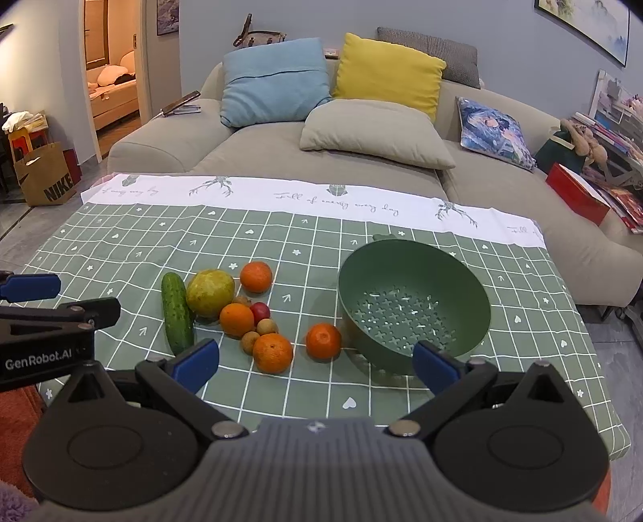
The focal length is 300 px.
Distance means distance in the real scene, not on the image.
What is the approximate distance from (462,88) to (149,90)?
9.173ft

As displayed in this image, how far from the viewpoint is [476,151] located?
38.53 inches

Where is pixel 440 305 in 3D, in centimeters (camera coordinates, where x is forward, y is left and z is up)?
(41.5, -17.9, -5.1)

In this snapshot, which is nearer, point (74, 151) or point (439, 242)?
point (439, 242)

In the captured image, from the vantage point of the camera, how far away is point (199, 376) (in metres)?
0.108

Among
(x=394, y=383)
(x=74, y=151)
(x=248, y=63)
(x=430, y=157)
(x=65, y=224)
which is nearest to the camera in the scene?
(x=394, y=383)

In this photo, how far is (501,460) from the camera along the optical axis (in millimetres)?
41

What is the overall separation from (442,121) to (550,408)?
1.365 metres

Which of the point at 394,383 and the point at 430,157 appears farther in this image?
the point at 430,157

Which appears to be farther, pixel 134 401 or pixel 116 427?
pixel 134 401

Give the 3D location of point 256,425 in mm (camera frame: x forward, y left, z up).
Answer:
(292, 67, -168)

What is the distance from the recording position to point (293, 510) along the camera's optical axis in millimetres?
35

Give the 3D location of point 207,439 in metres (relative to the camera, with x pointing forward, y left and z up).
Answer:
(0.053, 0.023, -0.036)

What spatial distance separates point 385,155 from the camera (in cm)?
80.1

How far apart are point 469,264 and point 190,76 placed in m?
1.668

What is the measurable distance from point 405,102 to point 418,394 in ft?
3.622

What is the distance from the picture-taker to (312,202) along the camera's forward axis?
2.097ft

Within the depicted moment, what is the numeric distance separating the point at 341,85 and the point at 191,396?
127.5 cm

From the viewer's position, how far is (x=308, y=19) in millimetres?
1079

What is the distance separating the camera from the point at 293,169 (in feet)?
2.474

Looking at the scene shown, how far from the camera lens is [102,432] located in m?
0.045

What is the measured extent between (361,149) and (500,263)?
1.620 ft

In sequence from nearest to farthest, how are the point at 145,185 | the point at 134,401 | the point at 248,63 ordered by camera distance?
the point at 134,401 < the point at 145,185 < the point at 248,63
